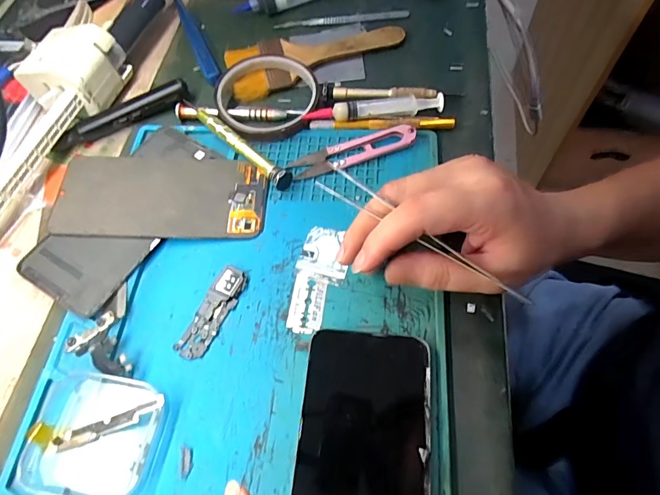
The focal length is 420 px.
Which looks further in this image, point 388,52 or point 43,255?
point 388,52

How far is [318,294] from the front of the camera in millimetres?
276

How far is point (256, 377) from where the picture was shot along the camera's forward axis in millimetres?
254

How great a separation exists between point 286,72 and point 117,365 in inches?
10.62

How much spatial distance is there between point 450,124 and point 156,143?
0.234 m

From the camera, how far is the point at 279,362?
25.7cm

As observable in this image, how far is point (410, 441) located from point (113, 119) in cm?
41.4

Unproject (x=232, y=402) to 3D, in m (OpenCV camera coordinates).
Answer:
(-0.058, 0.092, 0.249)

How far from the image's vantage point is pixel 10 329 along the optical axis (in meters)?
0.291

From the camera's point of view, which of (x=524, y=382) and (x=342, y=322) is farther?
(x=524, y=382)

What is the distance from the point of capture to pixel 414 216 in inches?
8.35

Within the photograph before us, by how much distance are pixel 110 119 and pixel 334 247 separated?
224 millimetres

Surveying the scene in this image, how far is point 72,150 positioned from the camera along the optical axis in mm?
360

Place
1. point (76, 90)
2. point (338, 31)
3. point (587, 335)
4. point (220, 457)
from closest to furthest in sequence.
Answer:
point (220, 457) < point (76, 90) < point (338, 31) < point (587, 335)

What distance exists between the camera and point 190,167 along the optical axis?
0.326 m

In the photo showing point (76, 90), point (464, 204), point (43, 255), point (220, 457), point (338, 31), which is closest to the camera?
point (464, 204)

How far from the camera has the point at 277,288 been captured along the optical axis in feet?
0.919

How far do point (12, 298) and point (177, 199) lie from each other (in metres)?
0.135

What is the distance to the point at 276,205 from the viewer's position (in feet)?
1.028

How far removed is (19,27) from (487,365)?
54.2 centimetres

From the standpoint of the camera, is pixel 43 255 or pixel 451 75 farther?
pixel 451 75

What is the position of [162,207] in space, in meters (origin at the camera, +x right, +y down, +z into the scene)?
(-0.122, -0.029, 0.308)

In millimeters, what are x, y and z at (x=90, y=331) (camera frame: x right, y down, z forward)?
(-155, 54, 273)
